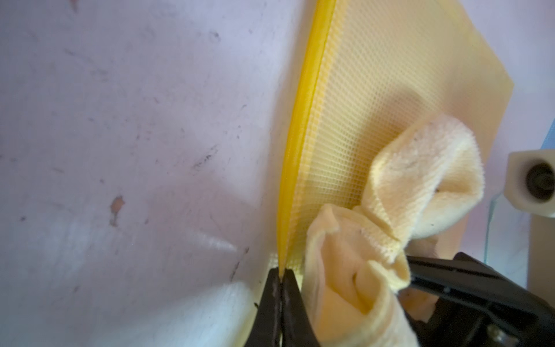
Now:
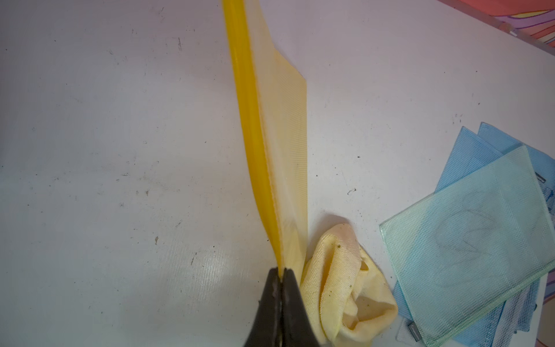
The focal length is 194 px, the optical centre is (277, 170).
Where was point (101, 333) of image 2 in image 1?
out of view
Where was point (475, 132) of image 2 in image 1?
out of view
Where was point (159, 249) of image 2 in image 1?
[126, 244]
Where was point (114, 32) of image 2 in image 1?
out of view
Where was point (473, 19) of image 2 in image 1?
out of view
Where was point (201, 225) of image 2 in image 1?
[268, 174]
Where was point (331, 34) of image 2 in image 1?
out of view
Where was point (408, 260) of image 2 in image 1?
[497, 247]
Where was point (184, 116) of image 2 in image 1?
out of view
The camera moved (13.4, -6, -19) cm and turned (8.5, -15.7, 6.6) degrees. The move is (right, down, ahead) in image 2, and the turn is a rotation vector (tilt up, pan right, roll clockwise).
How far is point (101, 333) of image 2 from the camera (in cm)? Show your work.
Same point in image 1: out of view, so can't triangulate
Depth ≈ 26.0 cm
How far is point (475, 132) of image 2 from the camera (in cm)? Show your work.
Same point in image 1: out of view, so can't triangulate
Depth ≈ 37.2 cm
